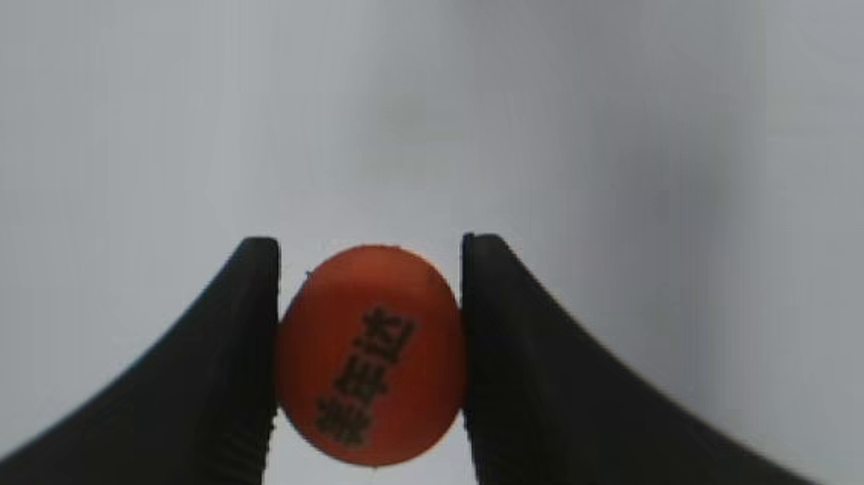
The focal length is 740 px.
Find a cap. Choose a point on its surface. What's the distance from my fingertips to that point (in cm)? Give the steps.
Where the fingertips would meet: at (373, 294), depth ≈ 12.1 cm
Cap: at (370, 355), depth ≈ 10.6 cm
Forward = object depth - fingertip depth = 10.6 - 12.1 = -1.5 cm
Right of the fingertips ≈ 0.0 cm
Down from the fingertips ≈ 0.5 cm
Distance = sqrt(forward^2 + right^2 + down^2) = sqrt((-1.5)^2 + 0.0^2 + 0.5^2) = 1.6 cm
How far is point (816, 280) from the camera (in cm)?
22.4
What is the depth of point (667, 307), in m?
0.229
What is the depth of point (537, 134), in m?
0.233
